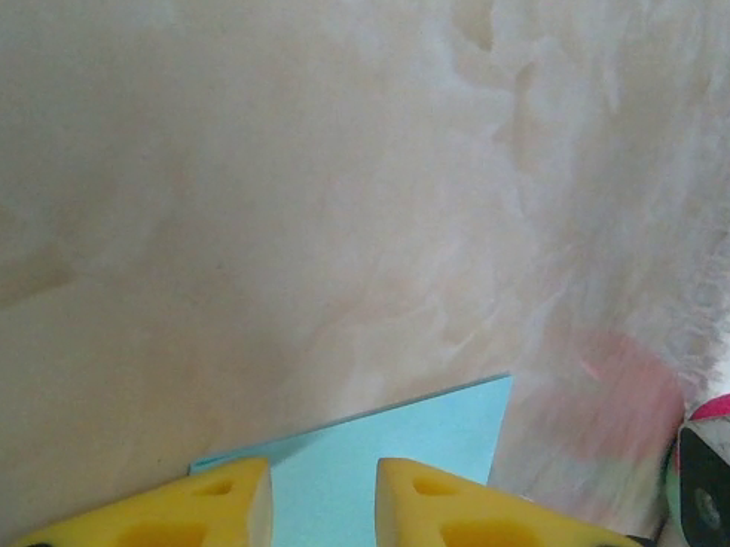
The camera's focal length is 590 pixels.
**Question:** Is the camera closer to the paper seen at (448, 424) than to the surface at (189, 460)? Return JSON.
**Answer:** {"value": false}

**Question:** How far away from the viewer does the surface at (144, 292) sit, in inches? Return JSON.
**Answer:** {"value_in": 2.8}

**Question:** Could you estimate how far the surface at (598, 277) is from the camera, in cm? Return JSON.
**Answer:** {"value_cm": 18.9}

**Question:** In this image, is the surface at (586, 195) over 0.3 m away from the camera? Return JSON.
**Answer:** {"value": false}

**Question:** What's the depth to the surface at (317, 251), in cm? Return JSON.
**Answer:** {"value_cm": 9.2}

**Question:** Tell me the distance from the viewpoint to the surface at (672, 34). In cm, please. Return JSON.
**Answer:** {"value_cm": 18.4}

